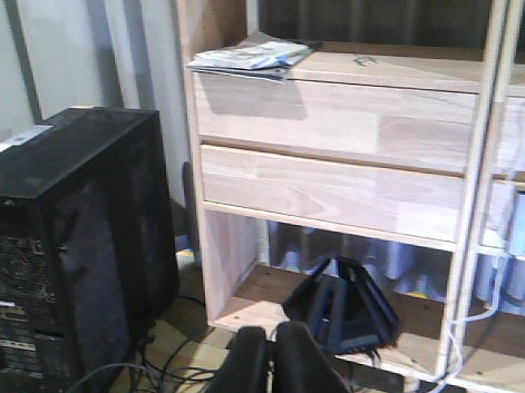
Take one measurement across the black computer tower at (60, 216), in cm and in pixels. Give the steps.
Real size ≈ 57.8 cm
Endpoints: (31, 130), (110, 362)
Size in the image = sqrt((110 - 31)^2 + (362 - 130)^2) = 245 px
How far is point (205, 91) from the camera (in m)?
1.129
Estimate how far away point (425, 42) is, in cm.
127.9
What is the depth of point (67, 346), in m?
1.161
